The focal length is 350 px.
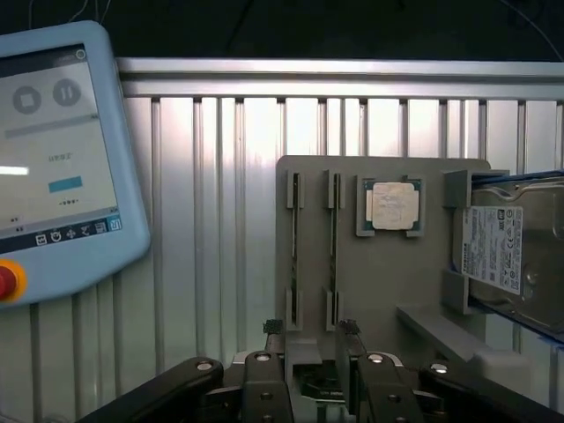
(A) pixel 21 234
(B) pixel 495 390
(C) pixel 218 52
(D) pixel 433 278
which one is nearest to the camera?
(B) pixel 495 390

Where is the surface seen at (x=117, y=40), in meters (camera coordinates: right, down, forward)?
(-0.537, -0.575, 1.129)

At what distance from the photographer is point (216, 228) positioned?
1.097 feet

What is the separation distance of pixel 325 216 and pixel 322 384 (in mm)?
145

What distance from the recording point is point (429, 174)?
333mm

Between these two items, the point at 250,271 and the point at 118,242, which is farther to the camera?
the point at 250,271

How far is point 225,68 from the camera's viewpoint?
330 millimetres

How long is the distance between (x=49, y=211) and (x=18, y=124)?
3.17 inches

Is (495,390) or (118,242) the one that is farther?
(118,242)

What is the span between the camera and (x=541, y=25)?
1204 mm

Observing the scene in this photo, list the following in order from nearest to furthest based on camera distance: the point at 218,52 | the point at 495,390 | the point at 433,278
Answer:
the point at 495,390, the point at 433,278, the point at 218,52

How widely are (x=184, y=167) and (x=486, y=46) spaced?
1.29 meters

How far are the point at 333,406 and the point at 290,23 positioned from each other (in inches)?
43.96

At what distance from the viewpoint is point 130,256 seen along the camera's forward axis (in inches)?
11.70

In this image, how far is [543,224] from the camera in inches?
8.66

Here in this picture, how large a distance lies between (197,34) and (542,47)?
118.7cm

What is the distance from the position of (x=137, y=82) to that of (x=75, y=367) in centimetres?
28.3

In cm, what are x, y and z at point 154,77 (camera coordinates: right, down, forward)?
(-12.1, -13.3, 33.0)

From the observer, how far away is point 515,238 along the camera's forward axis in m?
0.24

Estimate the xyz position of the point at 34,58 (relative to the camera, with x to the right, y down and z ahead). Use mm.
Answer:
(-212, -136, 296)

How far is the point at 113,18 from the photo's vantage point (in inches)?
44.60

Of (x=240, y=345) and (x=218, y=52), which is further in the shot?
(x=218, y=52)

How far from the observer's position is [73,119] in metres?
0.30
